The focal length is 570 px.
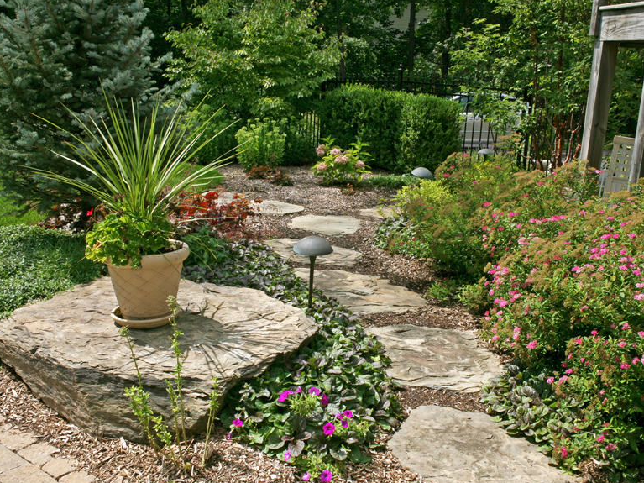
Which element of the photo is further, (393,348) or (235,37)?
(235,37)

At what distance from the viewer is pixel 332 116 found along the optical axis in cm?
1113

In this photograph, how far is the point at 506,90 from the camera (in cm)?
898

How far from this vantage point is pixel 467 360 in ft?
12.4

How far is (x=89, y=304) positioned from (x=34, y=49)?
6.81ft

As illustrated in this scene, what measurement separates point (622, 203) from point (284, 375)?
2.50 metres

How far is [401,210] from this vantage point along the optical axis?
6494mm

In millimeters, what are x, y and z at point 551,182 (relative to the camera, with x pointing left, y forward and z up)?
(-1781, 4441, 456)

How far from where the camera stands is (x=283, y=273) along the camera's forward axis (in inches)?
186

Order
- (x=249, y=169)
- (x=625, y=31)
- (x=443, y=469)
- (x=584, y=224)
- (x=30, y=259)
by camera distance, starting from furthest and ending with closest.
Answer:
(x=249, y=169) → (x=625, y=31) → (x=30, y=259) → (x=584, y=224) → (x=443, y=469)

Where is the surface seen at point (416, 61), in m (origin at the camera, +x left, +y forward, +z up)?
(-4.16, 25.40, 7.93)

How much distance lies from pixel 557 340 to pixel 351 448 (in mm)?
1273

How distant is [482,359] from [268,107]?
296 inches

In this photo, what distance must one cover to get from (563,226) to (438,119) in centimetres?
610

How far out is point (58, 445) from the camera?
9.32 feet

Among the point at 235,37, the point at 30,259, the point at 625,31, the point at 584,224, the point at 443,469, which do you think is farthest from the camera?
the point at 235,37

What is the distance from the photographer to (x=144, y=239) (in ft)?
10.5

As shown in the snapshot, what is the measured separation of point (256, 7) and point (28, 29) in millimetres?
7610

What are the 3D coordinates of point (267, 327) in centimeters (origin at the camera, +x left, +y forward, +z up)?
(33, 343, -51)

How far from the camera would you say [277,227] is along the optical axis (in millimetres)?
6627

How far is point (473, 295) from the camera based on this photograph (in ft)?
14.9

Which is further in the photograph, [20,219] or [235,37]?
[235,37]

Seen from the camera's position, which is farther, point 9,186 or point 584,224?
point 9,186
